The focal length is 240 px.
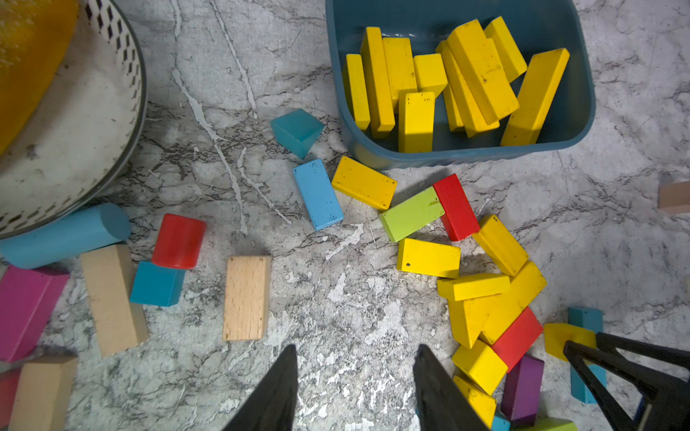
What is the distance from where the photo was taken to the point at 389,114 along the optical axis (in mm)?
216

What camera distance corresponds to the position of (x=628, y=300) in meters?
0.286

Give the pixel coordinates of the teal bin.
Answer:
(467,158)

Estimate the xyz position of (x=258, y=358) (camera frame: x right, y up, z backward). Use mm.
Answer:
(-81, -112, -207)

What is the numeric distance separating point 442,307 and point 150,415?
0.262 meters

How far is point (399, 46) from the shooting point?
0.734ft

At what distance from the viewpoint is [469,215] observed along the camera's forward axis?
240 millimetres

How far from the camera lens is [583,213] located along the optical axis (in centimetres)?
28.4

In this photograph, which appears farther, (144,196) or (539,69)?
(539,69)

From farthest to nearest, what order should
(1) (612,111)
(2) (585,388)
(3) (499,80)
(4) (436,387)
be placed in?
(1) (612,111) > (2) (585,388) > (3) (499,80) > (4) (436,387)

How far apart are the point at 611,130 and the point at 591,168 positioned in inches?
2.38

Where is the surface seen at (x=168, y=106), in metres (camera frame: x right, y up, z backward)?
(-0.162, 0.093, -0.211)

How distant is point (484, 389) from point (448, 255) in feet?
0.367

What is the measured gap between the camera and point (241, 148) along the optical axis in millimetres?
220

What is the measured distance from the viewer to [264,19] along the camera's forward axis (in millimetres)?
234

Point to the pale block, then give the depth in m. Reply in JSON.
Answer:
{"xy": [246, 298], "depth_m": 0.183}

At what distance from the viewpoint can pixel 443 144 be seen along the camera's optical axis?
25.5 centimetres

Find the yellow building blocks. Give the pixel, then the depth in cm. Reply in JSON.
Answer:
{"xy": [429, 258], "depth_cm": 22.9}

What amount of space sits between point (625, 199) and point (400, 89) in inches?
12.52

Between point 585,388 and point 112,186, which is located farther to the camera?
point 585,388
